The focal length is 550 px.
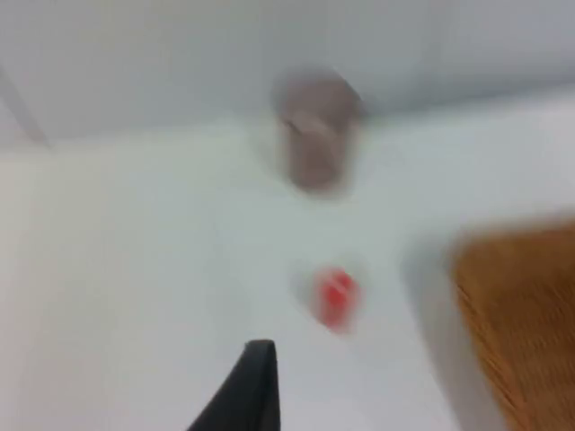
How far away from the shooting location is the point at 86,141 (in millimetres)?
579

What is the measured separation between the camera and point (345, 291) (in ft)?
1.449

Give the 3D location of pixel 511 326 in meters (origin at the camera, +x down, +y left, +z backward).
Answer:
(0.087, -0.189, -0.476)

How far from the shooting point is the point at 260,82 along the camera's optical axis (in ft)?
1.878

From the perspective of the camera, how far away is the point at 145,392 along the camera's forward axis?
453mm

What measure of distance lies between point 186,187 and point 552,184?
0.372 m

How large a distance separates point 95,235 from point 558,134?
1.608ft

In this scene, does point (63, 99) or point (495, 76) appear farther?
point (495, 76)

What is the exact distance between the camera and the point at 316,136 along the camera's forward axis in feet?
1.626

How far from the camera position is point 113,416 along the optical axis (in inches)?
17.44

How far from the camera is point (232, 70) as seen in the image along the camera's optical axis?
1.811ft

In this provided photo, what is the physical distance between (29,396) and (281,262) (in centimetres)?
23.7

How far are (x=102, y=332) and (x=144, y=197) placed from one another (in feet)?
0.455

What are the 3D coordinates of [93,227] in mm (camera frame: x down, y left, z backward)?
(2, 187, -527)

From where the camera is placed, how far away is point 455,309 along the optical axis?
19.49 inches

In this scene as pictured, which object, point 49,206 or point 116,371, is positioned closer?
point 116,371

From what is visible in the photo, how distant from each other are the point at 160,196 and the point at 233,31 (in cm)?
17.2

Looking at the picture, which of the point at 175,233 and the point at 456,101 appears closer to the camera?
the point at 175,233

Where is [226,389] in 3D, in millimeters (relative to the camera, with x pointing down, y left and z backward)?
(37, 15, -126)

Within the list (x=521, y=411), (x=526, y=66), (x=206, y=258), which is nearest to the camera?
(x=521, y=411)

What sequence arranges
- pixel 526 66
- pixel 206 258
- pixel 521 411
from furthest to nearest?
pixel 526 66 > pixel 206 258 > pixel 521 411

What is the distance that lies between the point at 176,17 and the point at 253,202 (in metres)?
0.182

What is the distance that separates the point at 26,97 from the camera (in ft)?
1.746
